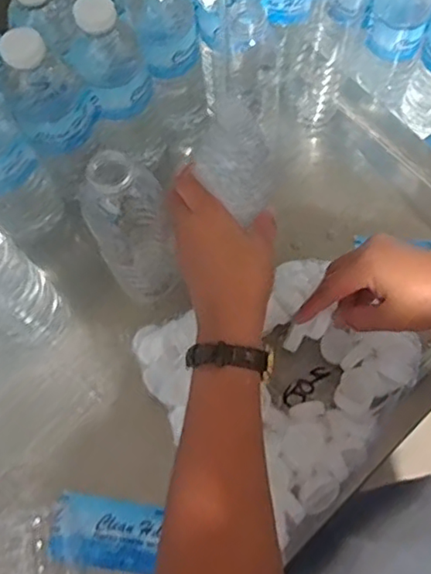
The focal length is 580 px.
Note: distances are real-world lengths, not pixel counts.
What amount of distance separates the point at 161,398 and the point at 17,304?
0.144 metres

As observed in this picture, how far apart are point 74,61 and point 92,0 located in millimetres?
62

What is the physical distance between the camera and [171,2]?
50.7cm

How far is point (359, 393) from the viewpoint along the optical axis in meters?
0.510

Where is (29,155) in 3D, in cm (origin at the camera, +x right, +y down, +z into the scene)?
(-15.1, -11.1, 49.1)

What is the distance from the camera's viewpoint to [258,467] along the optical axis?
0.386m

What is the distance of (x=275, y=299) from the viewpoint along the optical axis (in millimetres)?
534

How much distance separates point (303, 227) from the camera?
58.3 centimetres

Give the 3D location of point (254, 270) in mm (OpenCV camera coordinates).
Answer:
(30, -14, 427)

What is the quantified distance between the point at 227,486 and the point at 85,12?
350 mm

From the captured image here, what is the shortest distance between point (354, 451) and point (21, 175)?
1.163 ft

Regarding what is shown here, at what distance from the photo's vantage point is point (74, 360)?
559mm

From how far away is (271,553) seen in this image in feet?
1.214

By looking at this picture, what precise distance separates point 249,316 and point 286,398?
151 mm

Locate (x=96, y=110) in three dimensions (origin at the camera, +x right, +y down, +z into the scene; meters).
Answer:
(-0.102, -0.157, 0.508)

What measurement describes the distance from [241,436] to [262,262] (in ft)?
0.406

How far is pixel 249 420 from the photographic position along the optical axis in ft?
1.285

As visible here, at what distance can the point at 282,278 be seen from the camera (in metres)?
0.538
